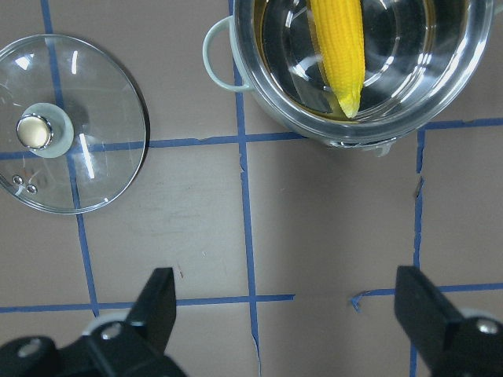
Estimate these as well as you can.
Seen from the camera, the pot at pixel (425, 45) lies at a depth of 40.9 centimeters.
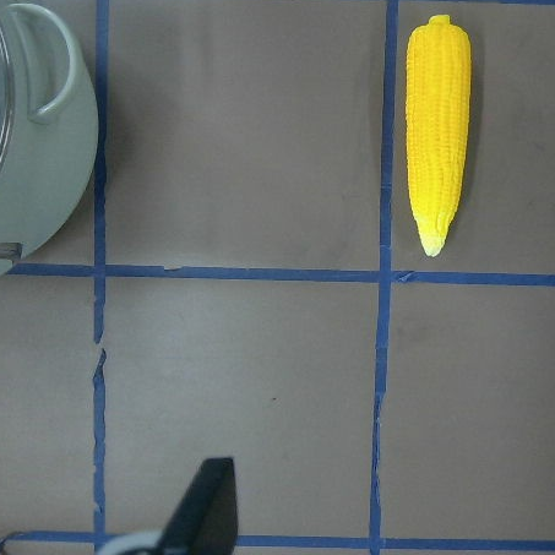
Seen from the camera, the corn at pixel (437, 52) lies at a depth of 43.6 centimeters.
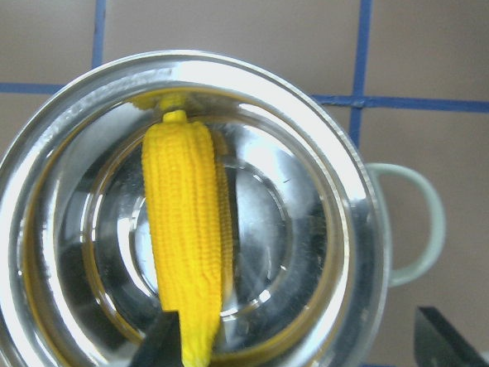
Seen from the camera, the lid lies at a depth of 27.8 centimeters.
